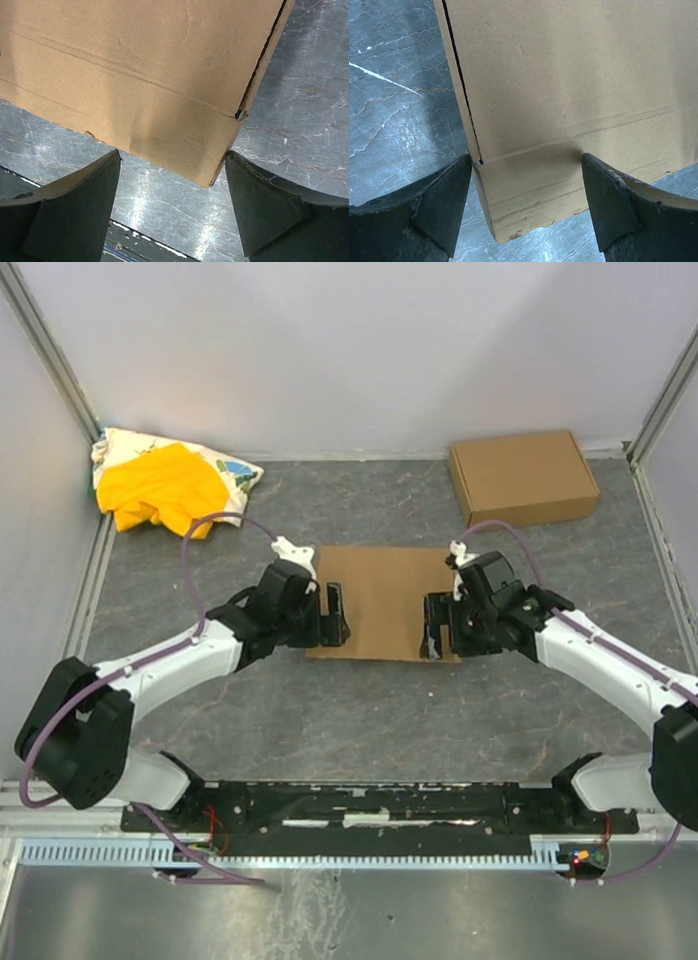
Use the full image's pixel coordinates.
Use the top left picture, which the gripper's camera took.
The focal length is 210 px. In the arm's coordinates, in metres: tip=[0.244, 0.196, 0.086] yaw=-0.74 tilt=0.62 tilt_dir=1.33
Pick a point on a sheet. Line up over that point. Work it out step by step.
Sheet: pixel (136, 54)
Spot straight below the gripper: (174, 152)
Error right in the picture: about -0.026 m
Error up in the picture: about 0.067 m
Picture right, in the arm's axes = (cos(yaw), sin(yaw)) = (cos(-0.74), sin(-0.74)) = (0.738, -0.674)
Picture up, in the arm's axes = (-sin(yaw), cos(yaw)) = (0.674, 0.738)
Move = error right * picture right + error up * picture up = -0.026 * (0.738, -0.674) + 0.067 * (0.674, 0.738) = (0.026, 0.067) m
New position = tip + move = (0.244, 0.196) + (0.026, 0.067) = (0.270, 0.263) m
Distance to move = sqrt(0.026^2 + 0.067^2) = 0.072 m
Lined up before the move (within 0.02 m)? 0.072 >= 0.02, so no
